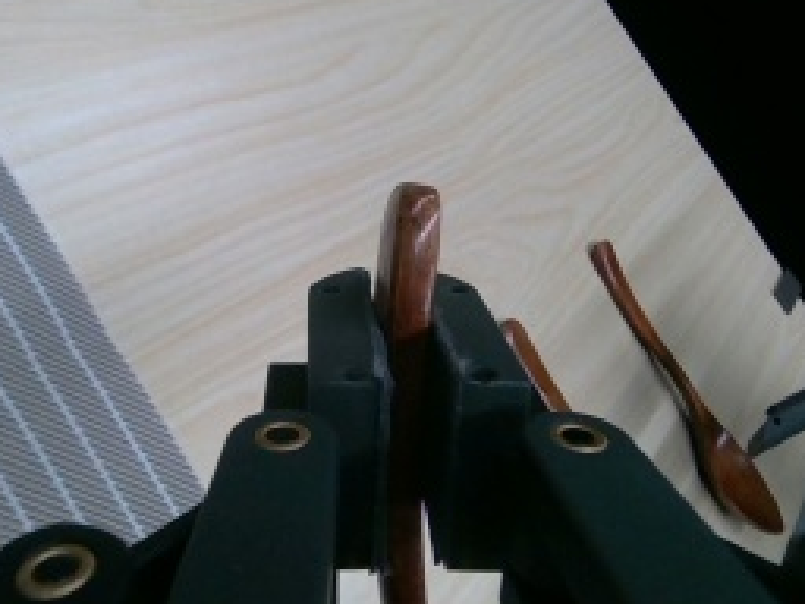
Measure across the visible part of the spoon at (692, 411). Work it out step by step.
Physical size: about 18.5 cm
Opposite edges: (592, 245), (764, 531)
Size in pixels = sqrt((764 - 592)^2 + (531 - 245)^2) = 334 px
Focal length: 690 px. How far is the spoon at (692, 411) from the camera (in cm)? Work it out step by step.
Depth = focal length * physical size / size in pixels = 690 * 18.5 / 334 = 38.2 cm
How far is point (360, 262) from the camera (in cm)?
30.2
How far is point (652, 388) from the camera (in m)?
0.387
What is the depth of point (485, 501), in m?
0.079
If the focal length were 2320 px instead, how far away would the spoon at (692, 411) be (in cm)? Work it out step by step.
Depth = focal length * physical size / size in pixels = 2320 * 18.5 / 334 = 128.5 cm
